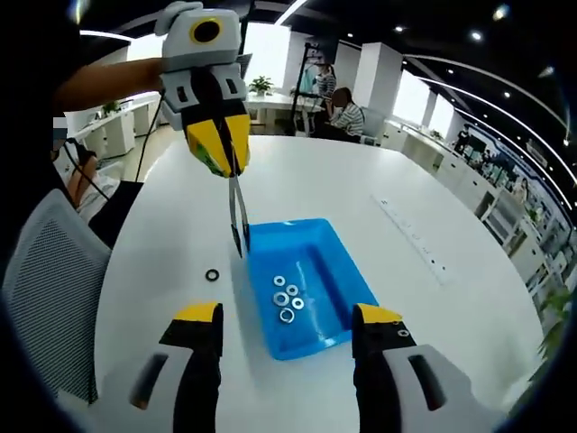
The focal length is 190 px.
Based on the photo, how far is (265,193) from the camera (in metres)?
0.40

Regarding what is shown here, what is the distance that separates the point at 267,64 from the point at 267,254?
13.993ft

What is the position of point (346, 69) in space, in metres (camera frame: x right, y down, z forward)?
(1.263, -3.331, 3.089)

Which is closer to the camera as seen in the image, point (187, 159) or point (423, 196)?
point (187, 159)

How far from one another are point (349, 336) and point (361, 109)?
7.657 feet

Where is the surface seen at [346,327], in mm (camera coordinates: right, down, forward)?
(70, 132, 201)

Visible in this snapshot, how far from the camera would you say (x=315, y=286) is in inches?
9.70

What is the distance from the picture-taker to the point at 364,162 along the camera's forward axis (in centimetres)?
65.8

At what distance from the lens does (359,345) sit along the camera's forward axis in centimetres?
7.1

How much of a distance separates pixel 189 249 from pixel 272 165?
0.34 metres

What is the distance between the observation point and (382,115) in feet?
6.76

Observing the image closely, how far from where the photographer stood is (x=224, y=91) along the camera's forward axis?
0.13m

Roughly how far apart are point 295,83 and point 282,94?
41.1cm

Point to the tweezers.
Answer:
(233, 199)

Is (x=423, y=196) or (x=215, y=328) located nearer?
(x=215, y=328)

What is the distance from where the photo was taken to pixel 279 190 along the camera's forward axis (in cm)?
41.6

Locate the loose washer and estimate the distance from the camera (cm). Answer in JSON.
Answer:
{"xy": [211, 273], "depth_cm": 23.7}

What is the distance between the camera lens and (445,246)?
35.3cm

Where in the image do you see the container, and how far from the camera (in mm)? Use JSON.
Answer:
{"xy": [316, 249], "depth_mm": 288}

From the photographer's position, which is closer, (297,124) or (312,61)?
(312,61)
